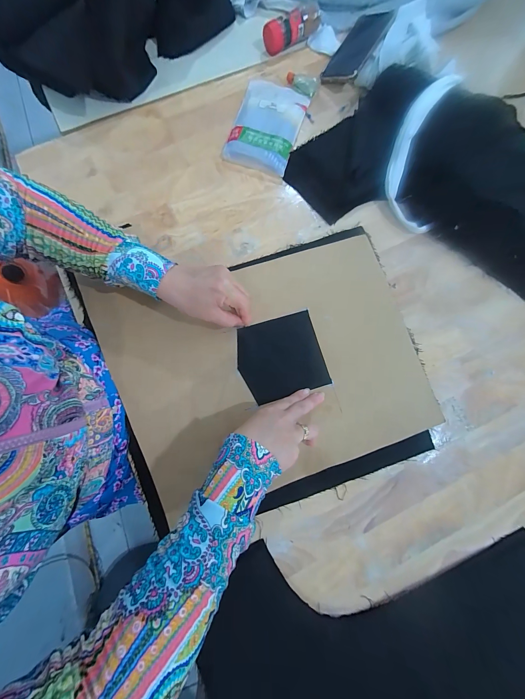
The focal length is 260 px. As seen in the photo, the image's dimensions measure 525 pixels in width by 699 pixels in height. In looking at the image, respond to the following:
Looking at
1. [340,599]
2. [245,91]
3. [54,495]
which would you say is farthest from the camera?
[245,91]

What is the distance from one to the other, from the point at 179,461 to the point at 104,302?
25.1 cm

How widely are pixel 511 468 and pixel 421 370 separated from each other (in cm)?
18.4

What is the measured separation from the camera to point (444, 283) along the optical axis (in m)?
0.425

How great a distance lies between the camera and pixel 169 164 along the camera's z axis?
0.457m

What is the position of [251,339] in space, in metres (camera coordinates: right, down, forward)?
(-0.017, -0.015, 0.390)

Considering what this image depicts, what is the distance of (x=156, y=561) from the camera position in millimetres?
219

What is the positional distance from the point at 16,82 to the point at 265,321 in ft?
5.810

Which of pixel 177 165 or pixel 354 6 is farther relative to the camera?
pixel 354 6

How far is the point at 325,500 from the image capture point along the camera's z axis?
1.186 ft

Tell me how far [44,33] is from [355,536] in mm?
888

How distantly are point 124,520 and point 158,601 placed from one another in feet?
3.302

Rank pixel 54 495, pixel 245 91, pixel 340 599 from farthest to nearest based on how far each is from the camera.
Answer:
pixel 245 91
pixel 340 599
pixel 54 495

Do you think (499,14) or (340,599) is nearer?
(340,599)

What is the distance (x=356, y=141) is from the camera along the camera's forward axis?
1.411 ft

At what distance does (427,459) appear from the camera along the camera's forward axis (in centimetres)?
37.4

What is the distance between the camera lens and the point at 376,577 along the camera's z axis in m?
0.347

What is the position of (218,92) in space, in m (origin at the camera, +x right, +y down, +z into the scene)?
(-0.081, -0.473, 0.483)

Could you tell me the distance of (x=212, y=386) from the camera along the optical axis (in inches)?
14.73

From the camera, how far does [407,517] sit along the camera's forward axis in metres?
0.361

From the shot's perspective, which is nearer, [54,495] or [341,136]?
[54,495]

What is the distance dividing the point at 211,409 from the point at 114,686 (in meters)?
0.240

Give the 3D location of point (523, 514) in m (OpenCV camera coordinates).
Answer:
(0.360, 0.228, 0.363)
